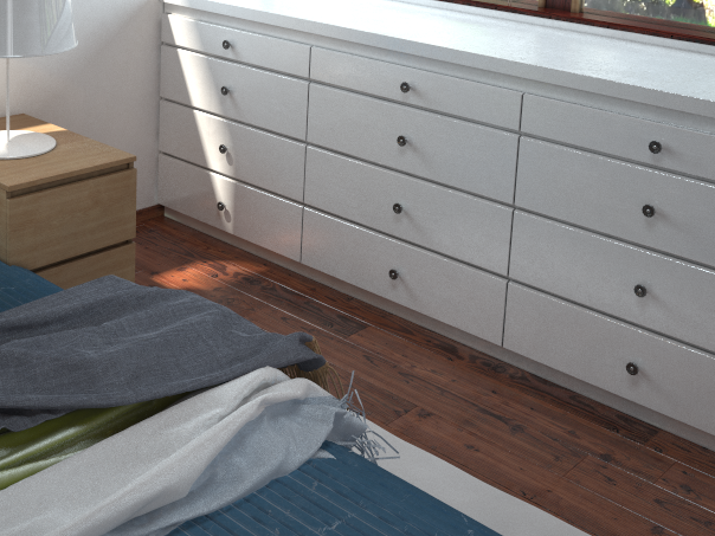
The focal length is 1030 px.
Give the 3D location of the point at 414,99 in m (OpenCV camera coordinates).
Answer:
(0.17, -0.49, 3.05)

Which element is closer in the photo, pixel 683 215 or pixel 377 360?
pixel 683 215

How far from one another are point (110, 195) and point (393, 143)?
0.85 meters

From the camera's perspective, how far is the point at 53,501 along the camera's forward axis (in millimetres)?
1839

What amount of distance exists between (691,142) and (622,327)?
0.54 meters

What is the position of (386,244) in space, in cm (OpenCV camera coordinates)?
(9, -7, 327)

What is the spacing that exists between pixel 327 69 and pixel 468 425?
114 centimetres

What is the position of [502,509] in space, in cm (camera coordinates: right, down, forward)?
(31, 51, 249)

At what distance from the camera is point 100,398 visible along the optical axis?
1984 millimetres

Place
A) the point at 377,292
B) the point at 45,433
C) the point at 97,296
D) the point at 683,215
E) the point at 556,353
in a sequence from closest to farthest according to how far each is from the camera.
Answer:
the point at 45,433
the point at 97,296
the point at 683,215
the point at 556,353
the point at 377,292

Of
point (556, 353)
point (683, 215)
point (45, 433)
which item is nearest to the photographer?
point (45, 433)

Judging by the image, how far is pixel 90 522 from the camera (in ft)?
5.62

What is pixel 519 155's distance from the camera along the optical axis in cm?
287

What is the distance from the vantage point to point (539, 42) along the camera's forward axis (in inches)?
121

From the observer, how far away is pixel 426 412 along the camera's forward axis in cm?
287

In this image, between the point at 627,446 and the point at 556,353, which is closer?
the point at 627,446

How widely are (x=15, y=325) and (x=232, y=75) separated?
1.58m

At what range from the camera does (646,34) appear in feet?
10.4

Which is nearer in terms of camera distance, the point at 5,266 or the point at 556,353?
the point at 5,266

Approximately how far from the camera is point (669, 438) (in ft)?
9.34

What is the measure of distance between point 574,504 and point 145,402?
104cm

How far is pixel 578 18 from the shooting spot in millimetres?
3308

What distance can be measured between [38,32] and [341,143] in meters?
1.02
